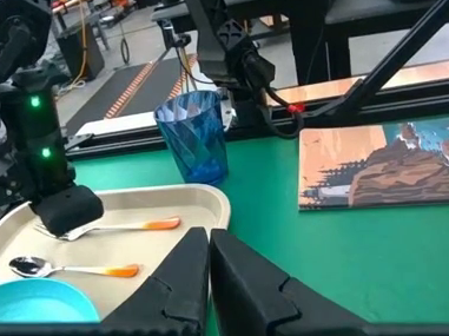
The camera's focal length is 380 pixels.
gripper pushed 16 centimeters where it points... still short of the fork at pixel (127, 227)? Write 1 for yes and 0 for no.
1
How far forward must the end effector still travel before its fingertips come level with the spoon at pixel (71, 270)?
I'd say 30.3 centimeters.
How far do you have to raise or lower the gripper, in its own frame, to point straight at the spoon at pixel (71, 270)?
Around 21.2 centimeters down, I think.
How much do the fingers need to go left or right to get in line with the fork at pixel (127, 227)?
Should be 7.2 centimeters left.
